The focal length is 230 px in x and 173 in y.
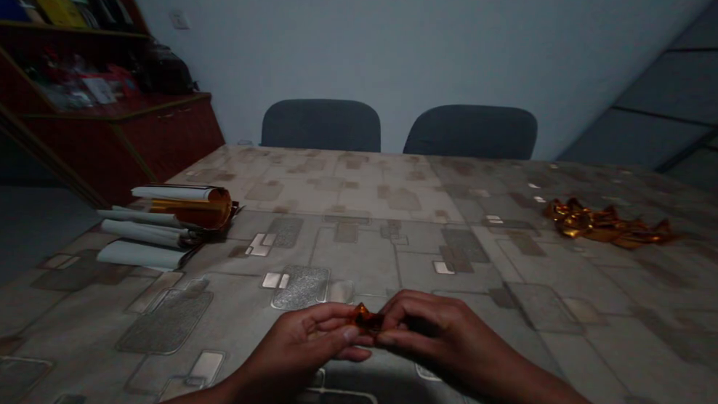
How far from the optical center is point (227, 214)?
0.371 meters

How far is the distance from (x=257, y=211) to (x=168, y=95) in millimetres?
1686

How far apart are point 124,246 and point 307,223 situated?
10.92 inches

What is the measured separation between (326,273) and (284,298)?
0.068 meters

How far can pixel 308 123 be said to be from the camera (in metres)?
0.724

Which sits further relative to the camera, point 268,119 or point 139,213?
point 268,119

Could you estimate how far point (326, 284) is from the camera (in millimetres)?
298

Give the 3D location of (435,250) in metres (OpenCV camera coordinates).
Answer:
(0.119, 0.104, 0.376)

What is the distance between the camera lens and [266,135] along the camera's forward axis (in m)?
0.747

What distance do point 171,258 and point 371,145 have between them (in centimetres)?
67.0

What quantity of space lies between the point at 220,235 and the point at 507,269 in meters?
0.441

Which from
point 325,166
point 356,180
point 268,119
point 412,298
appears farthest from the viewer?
point 268,119

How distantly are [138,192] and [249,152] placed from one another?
37.8 cm

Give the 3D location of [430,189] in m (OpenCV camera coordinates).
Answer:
(0.164, -0.038, 0.555)

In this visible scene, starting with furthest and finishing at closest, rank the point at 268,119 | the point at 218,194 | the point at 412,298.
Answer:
the point at 268,119 > the point at 218,194 > the point at 412,298

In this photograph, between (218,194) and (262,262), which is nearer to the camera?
(262,262)

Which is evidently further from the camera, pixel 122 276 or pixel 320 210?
pixel 320 210

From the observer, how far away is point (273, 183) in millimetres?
518

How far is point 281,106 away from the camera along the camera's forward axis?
2.332 feet

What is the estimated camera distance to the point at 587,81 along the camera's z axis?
5.294ft

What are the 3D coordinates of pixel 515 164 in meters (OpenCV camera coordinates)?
(0.465, -0.148, 0.742)

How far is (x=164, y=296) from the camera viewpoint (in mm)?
257

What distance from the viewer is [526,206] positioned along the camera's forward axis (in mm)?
523
